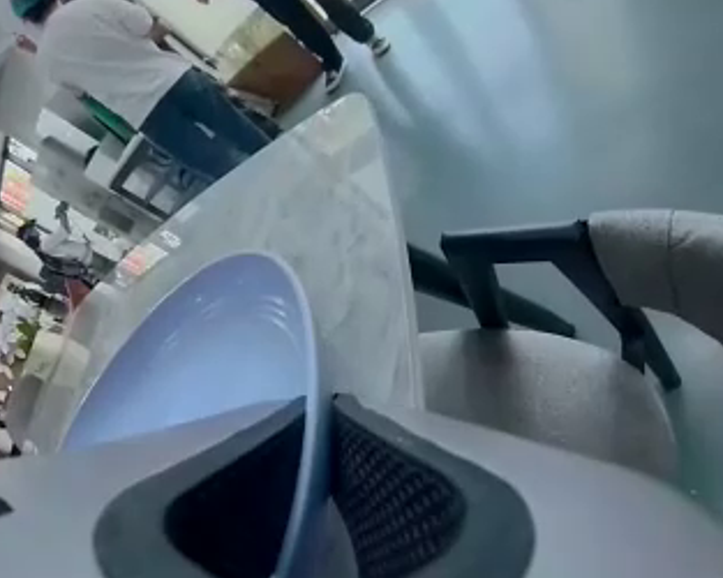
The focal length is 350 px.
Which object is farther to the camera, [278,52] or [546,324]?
[278,52]

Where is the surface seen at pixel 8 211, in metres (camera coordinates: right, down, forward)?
(-5.390, -0.958, 3.730)

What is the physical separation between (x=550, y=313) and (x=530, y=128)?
712 millimetres

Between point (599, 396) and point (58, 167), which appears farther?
point (58, 167)

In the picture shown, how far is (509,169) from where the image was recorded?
1008 millimetres

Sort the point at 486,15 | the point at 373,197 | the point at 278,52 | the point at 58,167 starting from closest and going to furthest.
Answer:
the point at 373,197 → the point at 486,15 → the point at 278,52 → the point at 58,167

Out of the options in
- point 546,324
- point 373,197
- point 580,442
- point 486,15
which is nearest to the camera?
point 373,197

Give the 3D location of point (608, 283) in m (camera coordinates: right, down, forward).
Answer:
(0.193, 0.001, 0.247)

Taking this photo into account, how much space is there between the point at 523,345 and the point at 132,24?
5.235ft

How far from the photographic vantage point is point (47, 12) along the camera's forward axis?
2.468 feet

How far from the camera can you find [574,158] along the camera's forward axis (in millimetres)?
881

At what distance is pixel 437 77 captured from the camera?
1401mm

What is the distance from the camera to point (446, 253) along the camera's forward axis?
286 mm

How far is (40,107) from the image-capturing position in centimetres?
237.2

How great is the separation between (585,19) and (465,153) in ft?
2.50

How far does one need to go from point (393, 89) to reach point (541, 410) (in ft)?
5.46

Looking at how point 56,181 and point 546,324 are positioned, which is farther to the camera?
point 56,181

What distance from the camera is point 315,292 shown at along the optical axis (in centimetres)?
20.4

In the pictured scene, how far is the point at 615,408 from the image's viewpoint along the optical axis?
31.2cm

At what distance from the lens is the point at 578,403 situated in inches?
13.15

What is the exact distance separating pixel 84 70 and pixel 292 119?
1410 millimetres

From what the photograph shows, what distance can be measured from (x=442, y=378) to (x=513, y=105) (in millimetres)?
1084

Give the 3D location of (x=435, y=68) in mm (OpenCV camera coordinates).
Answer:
(374, -1033, 1442)
